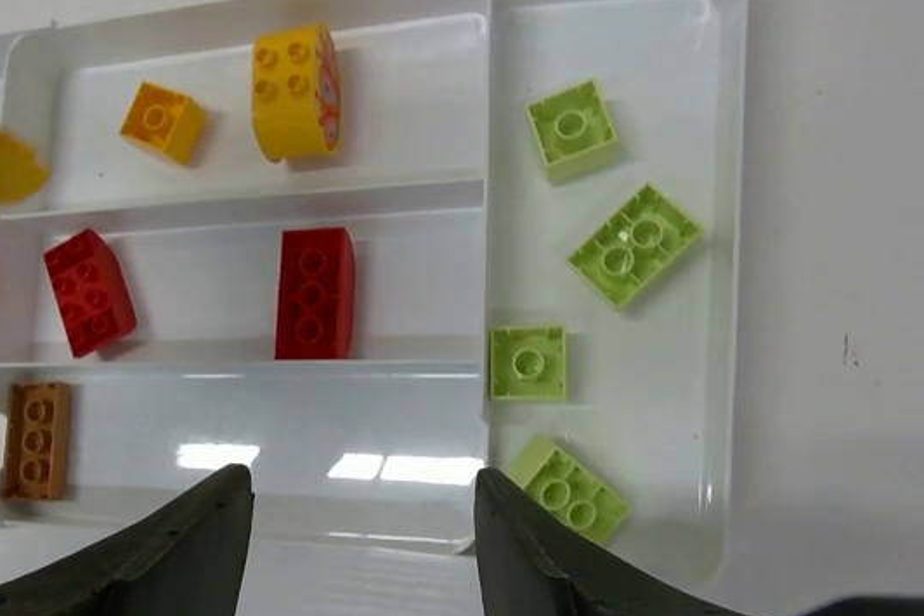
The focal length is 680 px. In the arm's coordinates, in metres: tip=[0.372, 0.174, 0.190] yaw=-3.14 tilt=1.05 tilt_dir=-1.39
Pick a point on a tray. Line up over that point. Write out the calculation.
Tray: at (364, 448)
Where the gripper would land: (485, 492)
Error right in the picture: about -0.057 m
Error up in the picture: about 0.020 m
Picture right, in the arm's axes = (cos(yaw), sin(yaw)) = (cos(-3.14), sin(-3.14)) = (-1.000, -0.002)
Picture up, in the arm's axes = (-sin(yaw), cos(yaw)) = (0.002, -1.000)
Move = error right * picture right + error up * picture up = -0.057 * (-1.000, -0.002) + 0.020 * (0.002, -1.000) = (0.057, -0.020) m
Goal = tip + move = (0.372, 0.174) + (0.057, -0.020) = (0.429, 0.154) m
Length of the move = sqrt(0.057^2 + (-0.020)^2) = 0.060 m
Already lined up (within 0.02 m)? 0.060 >= 0.02, so no
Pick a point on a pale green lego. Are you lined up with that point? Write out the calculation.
Pale green lego: at (569, 122)
Where the gripper would land: (485, 492)
Error right in the picture: about 0.043 m
Error up in the picture: about 0.161 m
Picture right, in the arm's axes = (cos(yaw), sin(yaw)) = (cos(-3.14), sin(-3.14)) = (-1.000, -0.002)
Picture up, in the arm's axes = (-sin(yaw), cos(yaw)) = (0.002, -1.000)
Move = error right * picture right + error up * picture up = 0.043 * (-1.000, -0.002) + 0.161 * (0.002, -1.000) = (-0.043, -0.161) m
Goal = tip + move = (0.372, 0.174) + (-0.043, -0.161) = (0.329, 0.013) m
Length of the move = sqrt((-0.043)^2 + (-0.161)^2) = 0.167 m
Lined up (within 0.02 m)? 0.167 >= 0.02, so no
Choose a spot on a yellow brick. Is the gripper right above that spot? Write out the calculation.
Yellow brick: at (295, 70)
Where the gripper would land: (485, 492)
Error right in the picture: about -0.077 m
Error up in the picture: about 0.192 m
Picture right, in the arm's axes = (cos(yaw), sin(yaw)) = (cos(-3.14), sin(-3.14)) = (-1.000, -0.002)
Picture up, in the arm's axes = (-sin(yaw), cos(yaw)) = (0.002, -1.000)
Move = error right * picture right + error up * picture up = -0.077 * (-1.000, -0.002) + 0.192 * (0.002, -1.000) = (0.077, -0.192) m
Goal = tip + move = (0.372, 0.174) + (0.077, -0.192) = (0.449, -0.018) m
Length of the move = sqrt(0.077^2 + (-0.192)^2) = 0.207 m
Lined up (within 0.02 m)? 0.207 >= 0.02, so no
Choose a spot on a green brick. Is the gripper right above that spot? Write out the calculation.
Green brick: at (645, 236)
Where the gripper would land: (485, 492)
Error right in the picture: about 0.072 m
Error up in the picture: about 0.107 m
Picture right, in the arm's axes = (cos(yaw), sin(yaw)) = (cos(-3.14), sin(-3.14)) = (-1.000, -0.002)
Picture up, in the arm's axes = (-sin(yaw), cos(yaw)) = (0.002, -1.000)
Move = error right * picture right + error up * picture up = 0.072 * (-1.000, -0.002) + 0.107 * (0.002, -1.000) = (-0.072, -0.107) m
Goal = tip + move = (0.372, 0.174) + (-0.072, -0.107) = (0.300, 0.067) m
Length of the move = sqrt((-0.072)^2 + (-0.107)^2) = 0.129 m
Lined up (within 0.02 m)? 0.129 >= 0.02, so no
